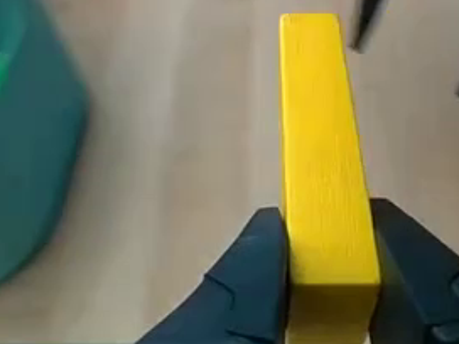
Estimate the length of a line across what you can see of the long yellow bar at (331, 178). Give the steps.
True size ~ 1.5 cm
Endpoints: (282, 182), (363, 177)
Apparent size = sqrt((363 - 282)**2 + (182 - 177)**2) = 81 px
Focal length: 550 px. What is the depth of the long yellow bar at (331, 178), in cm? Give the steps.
Depth = focal length * true size / apparent size = 550 * 1.5 / 81 = 10.2 cm
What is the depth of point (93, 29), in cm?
37.9
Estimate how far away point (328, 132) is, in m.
0.107
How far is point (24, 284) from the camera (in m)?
0.267
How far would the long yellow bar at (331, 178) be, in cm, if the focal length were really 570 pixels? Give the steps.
Depth = focal length * true size / apparent size = 570 * 1.5 / 81 = 10.6 cm
